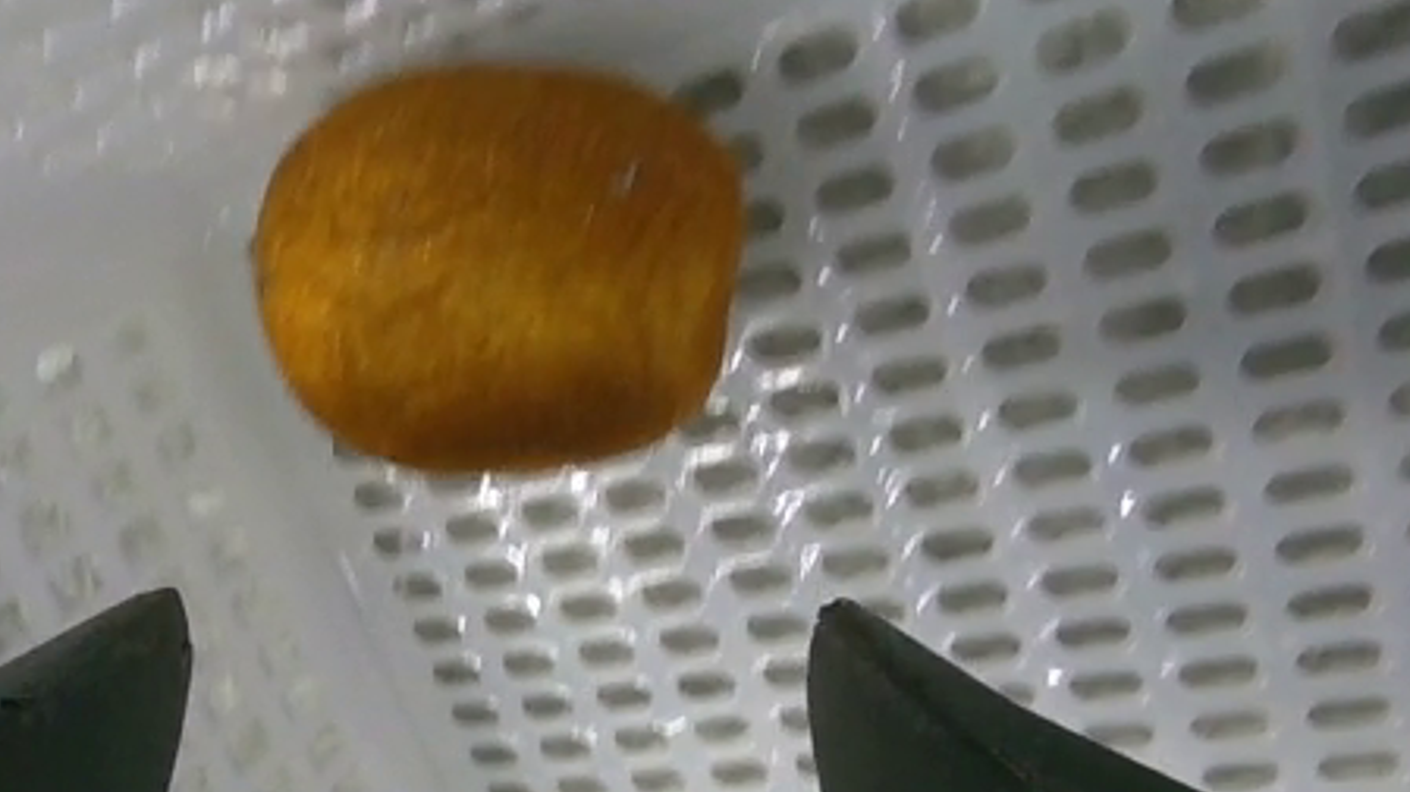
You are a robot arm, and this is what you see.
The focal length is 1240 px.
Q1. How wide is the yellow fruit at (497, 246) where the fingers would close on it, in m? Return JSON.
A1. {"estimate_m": 0.062}

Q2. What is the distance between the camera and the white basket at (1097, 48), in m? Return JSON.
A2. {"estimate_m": 0.155}

